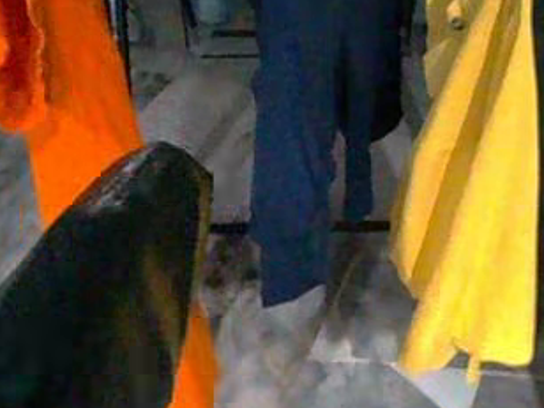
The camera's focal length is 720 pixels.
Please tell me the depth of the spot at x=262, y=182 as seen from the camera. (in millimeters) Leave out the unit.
641
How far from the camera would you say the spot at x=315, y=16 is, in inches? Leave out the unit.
23.4
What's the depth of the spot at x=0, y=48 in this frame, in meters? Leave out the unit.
0.519
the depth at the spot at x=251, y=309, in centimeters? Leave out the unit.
114.0
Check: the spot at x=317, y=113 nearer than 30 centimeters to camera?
No.
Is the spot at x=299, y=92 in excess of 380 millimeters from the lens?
Yes.
